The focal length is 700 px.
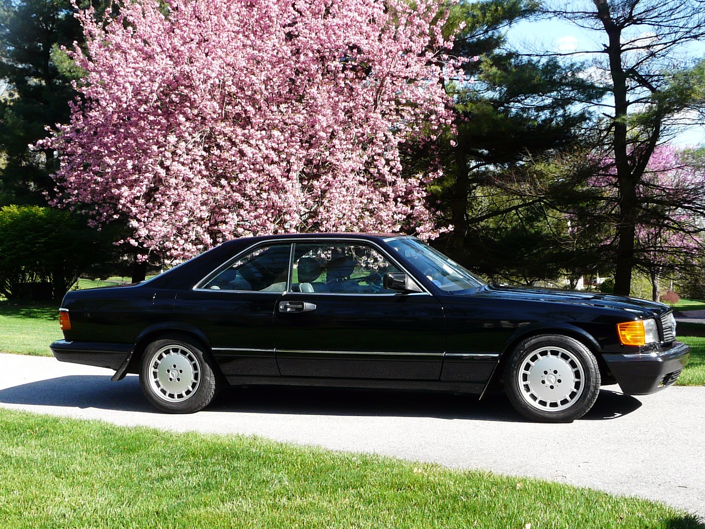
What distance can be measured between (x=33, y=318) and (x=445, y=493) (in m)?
19.4

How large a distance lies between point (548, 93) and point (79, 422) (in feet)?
50.0

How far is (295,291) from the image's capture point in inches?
247

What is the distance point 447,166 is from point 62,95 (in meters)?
14.6

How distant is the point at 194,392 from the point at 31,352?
17.7 feet

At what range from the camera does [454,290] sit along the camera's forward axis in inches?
242

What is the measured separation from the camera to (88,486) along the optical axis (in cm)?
405

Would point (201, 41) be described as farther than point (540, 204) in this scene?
No

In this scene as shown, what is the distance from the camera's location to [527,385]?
19.0ft

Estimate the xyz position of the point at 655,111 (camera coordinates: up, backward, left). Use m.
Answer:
(3.46, -15.80, -6.83)

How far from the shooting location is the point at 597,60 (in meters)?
18.3

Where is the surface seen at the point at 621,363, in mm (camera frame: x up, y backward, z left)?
(-793, -5598, -2148)

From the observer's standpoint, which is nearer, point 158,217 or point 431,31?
point 158,217

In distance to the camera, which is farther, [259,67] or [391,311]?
[259,67]

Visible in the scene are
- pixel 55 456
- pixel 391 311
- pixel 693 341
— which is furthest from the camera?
pixel 693 341

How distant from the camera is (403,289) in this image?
5.97 m

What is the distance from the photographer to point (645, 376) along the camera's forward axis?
557cm

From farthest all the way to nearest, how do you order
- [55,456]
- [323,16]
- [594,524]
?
[323,16], [55,456], [594,524]

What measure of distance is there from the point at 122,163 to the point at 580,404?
12.7 meters

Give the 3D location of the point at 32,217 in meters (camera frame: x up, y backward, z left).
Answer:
(1.57, -23.58, 10.76)

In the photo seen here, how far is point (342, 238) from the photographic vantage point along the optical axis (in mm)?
6406

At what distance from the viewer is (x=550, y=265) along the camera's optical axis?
19.3 m

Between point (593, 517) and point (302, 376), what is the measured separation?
3.17 m
